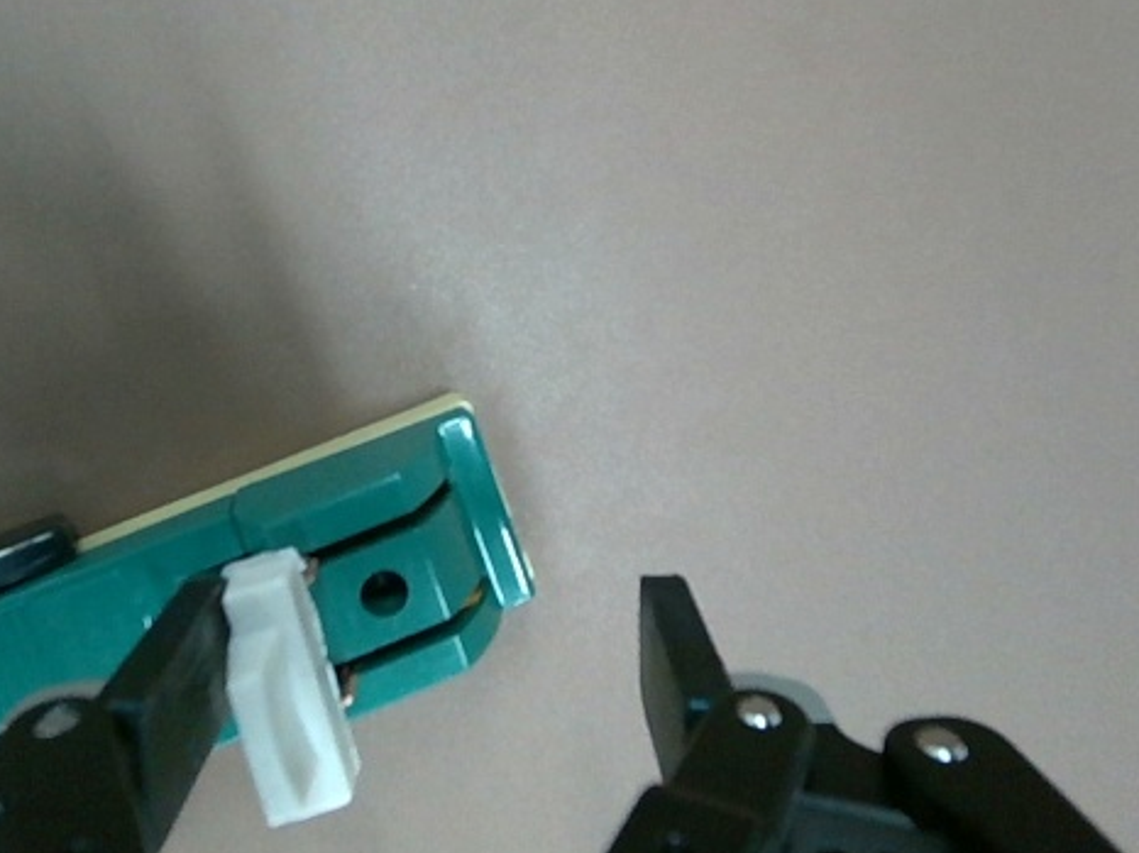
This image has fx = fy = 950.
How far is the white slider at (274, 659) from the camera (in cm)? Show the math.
Actual span ≈ 4.0 cm
Endpoints: (246, 557), (317, 814)
Span in the image = √((317 − 246)² + (814 − 557)²) = 267 px
Distance from the camera = focal length × actual span / span in the image = 950 × 4.0 / 267 = 14.2 cm
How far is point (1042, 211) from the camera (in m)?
0.253
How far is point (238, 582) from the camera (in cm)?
14.7
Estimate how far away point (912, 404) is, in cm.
24.7
